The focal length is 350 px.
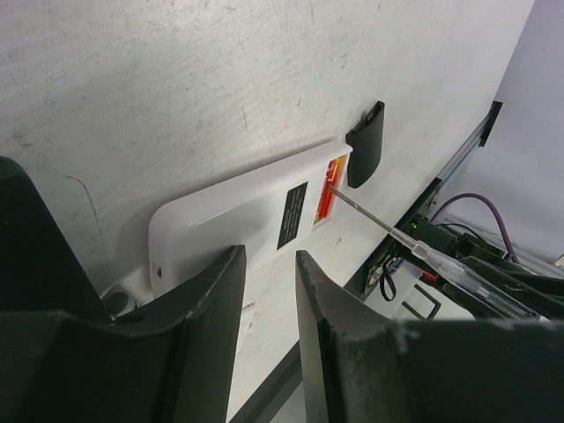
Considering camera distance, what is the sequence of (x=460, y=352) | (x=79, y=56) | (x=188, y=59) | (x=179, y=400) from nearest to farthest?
1. (x=460, y=352)
2. (x=179, y=400)
3. (x=79, y=56)
4. (x=188, y=59)

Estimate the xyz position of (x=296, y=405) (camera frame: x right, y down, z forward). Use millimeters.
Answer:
(23, 270, 488)

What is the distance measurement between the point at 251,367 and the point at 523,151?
1.982 ft

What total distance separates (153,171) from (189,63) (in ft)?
0.126

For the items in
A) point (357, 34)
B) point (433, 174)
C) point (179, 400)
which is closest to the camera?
point (179, 400)

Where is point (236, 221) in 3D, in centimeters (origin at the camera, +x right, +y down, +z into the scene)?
(-1.8, 0.3, 14.5)

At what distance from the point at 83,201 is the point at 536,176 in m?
0.737

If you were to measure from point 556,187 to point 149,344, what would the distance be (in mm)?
759

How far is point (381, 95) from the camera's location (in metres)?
0.232

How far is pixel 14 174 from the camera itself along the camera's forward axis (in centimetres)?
8.0

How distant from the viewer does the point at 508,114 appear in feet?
1.919

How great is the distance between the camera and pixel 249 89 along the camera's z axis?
0.454ft

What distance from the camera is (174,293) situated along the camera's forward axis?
0.093 m

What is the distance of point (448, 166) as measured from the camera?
523 mm

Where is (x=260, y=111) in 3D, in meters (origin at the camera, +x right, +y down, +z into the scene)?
(-0.009, -0.045, 0.149)

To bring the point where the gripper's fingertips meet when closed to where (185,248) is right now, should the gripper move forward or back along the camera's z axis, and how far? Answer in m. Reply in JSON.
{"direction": "back", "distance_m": 0.020}

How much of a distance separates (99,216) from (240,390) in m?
0.243

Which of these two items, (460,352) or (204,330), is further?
(204,330)

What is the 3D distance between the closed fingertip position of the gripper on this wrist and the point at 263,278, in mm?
83

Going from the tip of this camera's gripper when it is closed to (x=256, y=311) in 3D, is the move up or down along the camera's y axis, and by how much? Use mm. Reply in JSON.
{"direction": "down", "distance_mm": 51}

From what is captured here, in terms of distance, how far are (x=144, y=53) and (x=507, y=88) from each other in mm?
636

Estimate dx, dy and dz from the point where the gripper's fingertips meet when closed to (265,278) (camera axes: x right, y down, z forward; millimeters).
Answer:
(-5, 24, 82)

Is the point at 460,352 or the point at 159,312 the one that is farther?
the point at 159,312

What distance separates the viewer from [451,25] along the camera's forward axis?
26.8 cm

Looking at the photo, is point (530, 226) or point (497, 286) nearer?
point (497, 286)

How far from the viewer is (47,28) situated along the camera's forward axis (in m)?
0.080

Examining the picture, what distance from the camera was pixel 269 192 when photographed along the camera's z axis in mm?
152
